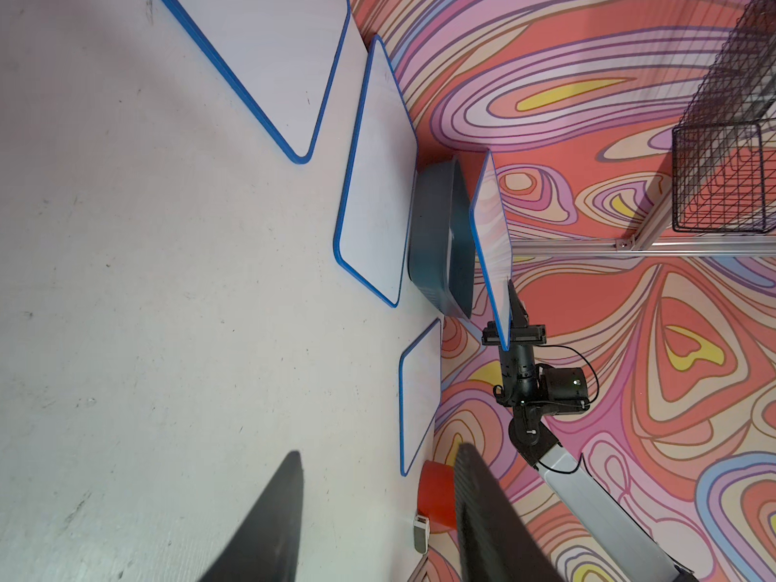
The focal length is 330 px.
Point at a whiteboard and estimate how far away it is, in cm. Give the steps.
Location: (371, 231)
Edges: (364, 285), (391, 69)
Span in the image = √((391 - 364)² + (285 - 69)²) = 218 px
Actual span ≈ 30.3 cm
Distance = focal length · actual span / span in the image = 330 · 30.3 / 218 = 45.9 cm
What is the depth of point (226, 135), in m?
0.216
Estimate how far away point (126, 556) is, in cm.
16.7
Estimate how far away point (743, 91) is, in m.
0.393
